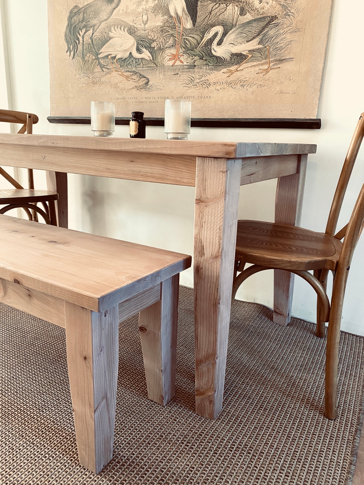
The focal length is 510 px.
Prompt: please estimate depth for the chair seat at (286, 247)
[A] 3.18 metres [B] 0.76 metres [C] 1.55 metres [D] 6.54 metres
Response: C

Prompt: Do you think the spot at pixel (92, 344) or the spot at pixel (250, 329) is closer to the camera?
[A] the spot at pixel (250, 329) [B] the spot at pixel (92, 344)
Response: B

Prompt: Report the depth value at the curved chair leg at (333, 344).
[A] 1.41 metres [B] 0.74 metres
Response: A

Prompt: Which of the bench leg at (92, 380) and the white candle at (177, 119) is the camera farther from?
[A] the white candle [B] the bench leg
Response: A

